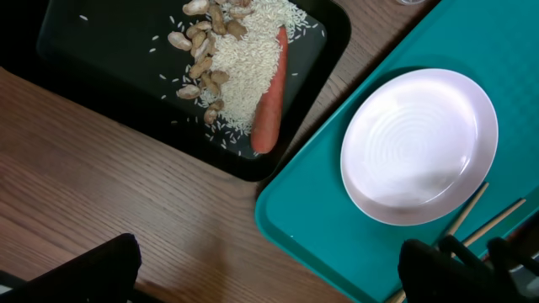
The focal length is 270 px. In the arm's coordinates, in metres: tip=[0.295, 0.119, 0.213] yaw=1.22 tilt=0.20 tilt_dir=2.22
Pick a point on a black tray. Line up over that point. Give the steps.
Black tray: pixel (85, 58)
Spot straight below the gripper: (248, 127)
Error right in the image ≈ -0.159 m
Error up in the image ≈ 0.071 m
Image right, in the arm's axes = (cos(yaw), sin(yaw)) = (cos(1.22), sin(1.22)) = (0.344, 0.939)
Image up, in the arm's axes = (-sin(yaw), cos(yaw)) = (-0.939, 0.344)
Move = error right · image right + error up · image up = -0.159 · (0.344, 0.939) + 0.071 · (-0.939, 0.344) = (-0.121, -0.125) m
Target = tip + move = (0.295, 0.119) + (-0.121, -0.125) = (0.174, -0.006) m
Length of the move = √((-0.121)² + (-0.125)²) = 0.174 m
Lined up before moving (within 0.02 m)? 0.174 ≥ 0.02, so no
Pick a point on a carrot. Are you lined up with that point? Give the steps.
Carrot: pixel (266, 124)
Spot straight below the gripper: (248, 127)
Error right in the image ≈ 0.018 m
Error up in the image ≈ 0.007 m
Image right, in the arm's axes = (cos(yaw), sin(yaw)) = (cos(1.22), sin(1.22)) = (0.344, 0.939)
Image up, in the arm's axes = (-sin(yaw), cos(yaw)) = (-0.939, 0.344)
Move = error right · image right + error up · image up = 0.018 · (0.344, 0.939) + 0.007 · (-0.939, 0.344) = (0.000, 0.019) m
Target = tip + move = (0.295, 0.119) + (0.000, 0.019) = (0.295, 0.138) m
Length of the move = √(0.000² + 0.019²) = 0.019 m
Lined up (within 0.02 m)? 0.019 < 0.02, so yes
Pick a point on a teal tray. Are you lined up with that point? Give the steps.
Teal tray: pixel (474, 38)
Spot straight below the gripper: (248, 127)
Error right in the image ≈ 0.247 m
Error up in the image ≈ 0.098 m
Image right, in the arm's axes = (cos(yaw), sin(yaw)) = (cos(1.22), sin(1.22)) = (0.344, 0.939)
Image up, in the arm's axes = (-sin(yaw), cos(yaw)) = (-0.939, 0.344)
Move = error right · image right + error up · image up = 0.247 · (0.344, 0.939) + 0.098 · (-0.939, 0.344) = (-0.007, 0.266) m
Target = tip + move = (0.295, 0.119) + (-0.007, 0.266) = (0.288, 0.385) m
Length of the move = √((-0.007)² + 0.266²) = 0.266 m
Lined up (within 0.02 m)? 0.266 ≥ 0.02, so no
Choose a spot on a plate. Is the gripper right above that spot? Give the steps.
Plate: pixel (419, 143)
Spot straight below the gripper: (248, 127)
Error right in the image ≈ 0.204 m
Error up in the image ≈ -0.020 m
Image right, in the arm's axes = (cos(yaw), sin(yaw)) = (cos(1.22), sin(1.22)) = (0.344, 0.939)
Image up, in the arm's axes = (-sin(yaw), cos(yaw)) = (-0.939, 0.344)
Move = error right · image right + error up · image up = 0.204 · (0.344, 0.939) + (-0.020) · (-0.939, 0.344) = (0.089, 0.185) m
Target = tip + move = (0.295, 0.119) + (0.089, 0.185) = (0.384, 0.304) m
Length of the move = √(0.089² + 0.185²) = 0.205 m
Lined up (within 0.02 m)? 0.205 ≥ 0.02, so no
